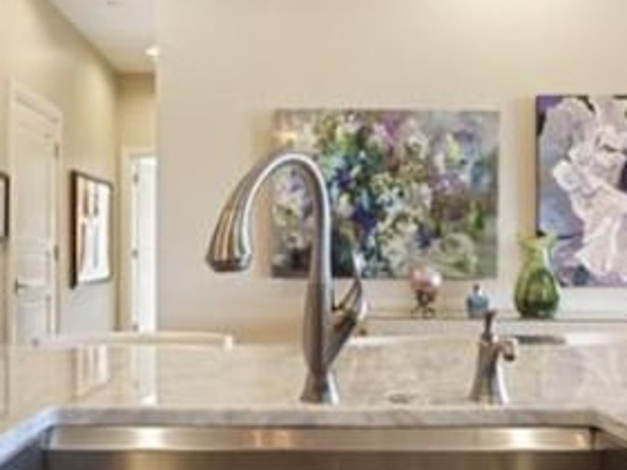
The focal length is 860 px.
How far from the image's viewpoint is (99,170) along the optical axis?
723 cm

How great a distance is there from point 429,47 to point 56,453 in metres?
3.48

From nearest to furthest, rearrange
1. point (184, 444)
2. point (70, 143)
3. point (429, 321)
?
point (184, 444)
point (429, 321)
point (70, 143)

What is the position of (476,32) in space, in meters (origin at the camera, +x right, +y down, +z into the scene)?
(0.80, -1.00, 4.28)

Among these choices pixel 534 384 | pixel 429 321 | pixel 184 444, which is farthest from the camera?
pixel 429 321

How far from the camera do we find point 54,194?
588 cm

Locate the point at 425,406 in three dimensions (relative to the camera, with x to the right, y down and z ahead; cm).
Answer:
(16, 25, 122)

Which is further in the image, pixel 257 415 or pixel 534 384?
pixel 534 384

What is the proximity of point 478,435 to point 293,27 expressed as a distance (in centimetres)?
334

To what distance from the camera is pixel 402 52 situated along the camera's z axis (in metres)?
4.26

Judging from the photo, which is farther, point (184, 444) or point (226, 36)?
point (226, 36)

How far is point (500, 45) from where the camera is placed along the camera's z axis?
4.28 m

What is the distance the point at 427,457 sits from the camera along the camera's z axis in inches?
46.6

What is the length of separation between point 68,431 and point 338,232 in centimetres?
305

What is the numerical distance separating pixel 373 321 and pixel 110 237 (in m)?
4.31

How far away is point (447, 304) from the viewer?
4.21 metres

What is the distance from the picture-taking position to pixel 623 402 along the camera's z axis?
1230 millimetres

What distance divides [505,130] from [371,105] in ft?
2.22

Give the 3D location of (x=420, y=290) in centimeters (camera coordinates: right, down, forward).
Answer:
(50, 26, 405)

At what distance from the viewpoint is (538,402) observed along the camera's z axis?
1231 millimetres

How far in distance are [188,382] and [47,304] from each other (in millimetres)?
4558

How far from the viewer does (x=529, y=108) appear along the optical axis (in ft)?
14.1

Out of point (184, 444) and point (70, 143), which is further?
point (70, 143)
